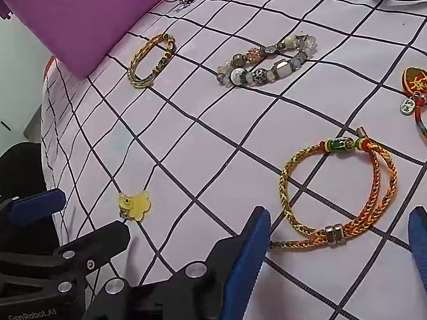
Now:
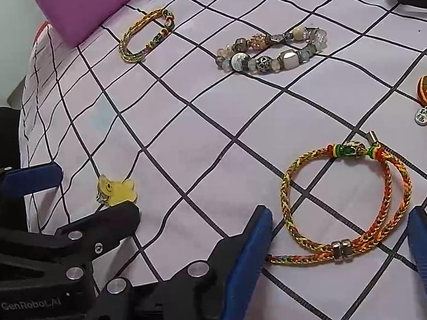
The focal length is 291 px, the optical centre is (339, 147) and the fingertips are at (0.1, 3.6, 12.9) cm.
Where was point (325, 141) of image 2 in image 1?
[317, 139]
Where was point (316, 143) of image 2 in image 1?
[309, 142]
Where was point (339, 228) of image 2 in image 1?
[334, 216]
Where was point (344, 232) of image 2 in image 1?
[337, 219]
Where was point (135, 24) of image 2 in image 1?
[139, 51]
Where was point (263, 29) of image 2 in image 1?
[257, 41]
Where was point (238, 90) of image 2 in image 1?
[239, 102]
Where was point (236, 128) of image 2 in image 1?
[239, 137]
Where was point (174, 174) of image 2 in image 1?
[185, 182]
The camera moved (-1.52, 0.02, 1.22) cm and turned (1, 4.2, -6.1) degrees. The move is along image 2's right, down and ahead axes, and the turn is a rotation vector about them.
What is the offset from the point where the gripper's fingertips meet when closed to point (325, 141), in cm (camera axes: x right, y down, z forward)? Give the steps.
Match in image 1: (317, 139)
Lens distortion: small
Corrected for the turn = (317, 139) rotated by (-1, -4.2, 6.1) degrees = (296, 141)
Shift in x = 296 - 325 = -29 px
Pixels from centre = 296 - 339 = -43 px
Depth = (focal length * move right - pixels from centre * move ahead) / shift = (291 * (-1.52) - (-43) * 1.22) / (-29) = (-442.32 - (-52.46)) / (-29) = -389.86 / (-29) = 13.4 cm
Right of the camera = (x - centre x) * depth / focal length = (325 - 339) * 13.4 / 291 = -0.6 cm
Down from the camera = (y - centre y) * depth / focal length = (141 - 147) * 13.4 / 291 = -0.3 cm
Offset = (right, down, depth) - fingertips = (-0.6, -0.3, 13.4) - (0.1, 3.6, 12.9) = (-0.7, -3.9, 0.5) cm
Between the fingers? no
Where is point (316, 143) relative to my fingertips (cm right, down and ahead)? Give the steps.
Match in image 1: (309, 142)
Lens distortion: small
Corrected for the turn = (309, 142) rotated by (-1, -4.2, 6.1) degrees = (288, 143)
Shift in x = 288 - 316 = -28 px
Pixels from centre = 288 - 339 = -51 px
Depth = (focal length * move right - pixels from centre * move ahead) / shift = (291 * (-1.52) - (-51) * 1.22) / (-28) = (-442.32 - (-62.22)) / (-28) = -380.1 / (-28) = 13.6 cm
Right of the camera = (x - centre x) * depth / focal length = (316 - 339) * 13.6 / 291 = -1.1 cm
Down from the camera = (y - centre y) * depth / focal length = (143 - 147) * 13.6 / 291 = -0.2 cm
Offset = (right, down, depth) - fingertips = (-1.1, -0.2, 13.6) - (0.1, 3.6, 12.9) = (-1.2, -3.8, 0.7) cm
Between the fingers? no
